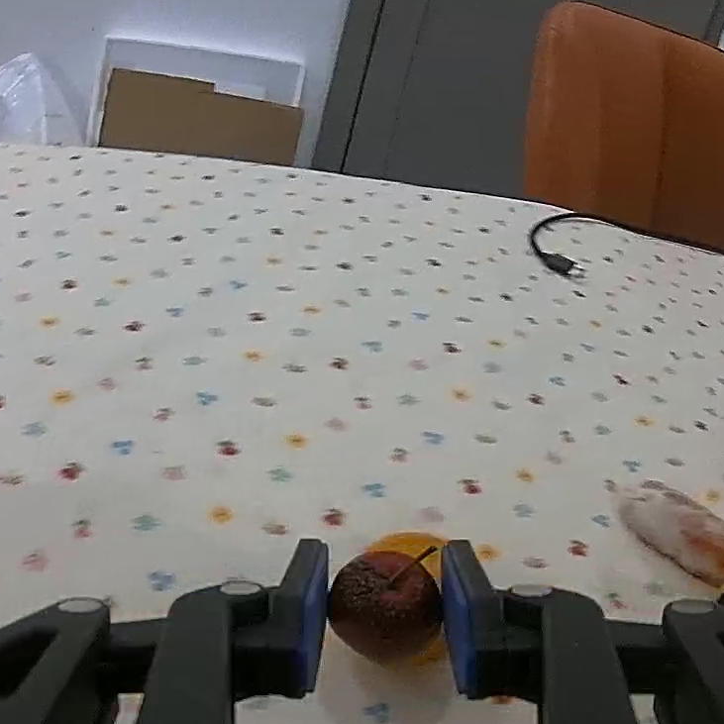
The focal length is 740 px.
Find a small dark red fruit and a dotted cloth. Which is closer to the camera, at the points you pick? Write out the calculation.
Small dark red fruit: pixel (382, 595), depth ~ 12.5 cm
Dotted cloth: pixel (118, 376), depth ~ 26.2 cm
Comparison: 12.5 < 26.2
Answer: small dark red fruit
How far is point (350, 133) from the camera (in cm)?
158.3
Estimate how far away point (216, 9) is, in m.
1.392
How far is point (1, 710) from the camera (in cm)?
6.3
